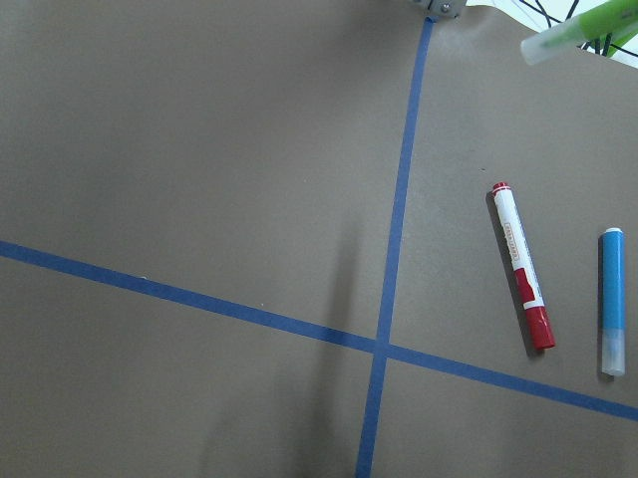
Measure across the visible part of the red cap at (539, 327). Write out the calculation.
True span ≈ 3.2 cm
Edges: (533, 306), (545, 348)
Apparent span = √((545 − 533)² + (348 − 306)²) = 44 px
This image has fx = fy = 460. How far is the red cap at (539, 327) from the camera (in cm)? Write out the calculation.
Distance = focal length × true span ÷ apparent span = 460 × 3.2 ÷ 44 = 33.5 cm
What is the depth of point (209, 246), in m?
0.335
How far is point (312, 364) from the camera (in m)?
0.316
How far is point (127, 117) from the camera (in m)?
0.363
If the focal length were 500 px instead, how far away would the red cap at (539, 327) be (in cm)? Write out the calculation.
Distance = focal length × true span ÷ apparent span = 500 × 3.2 ÷ 44 = 36.4 cm
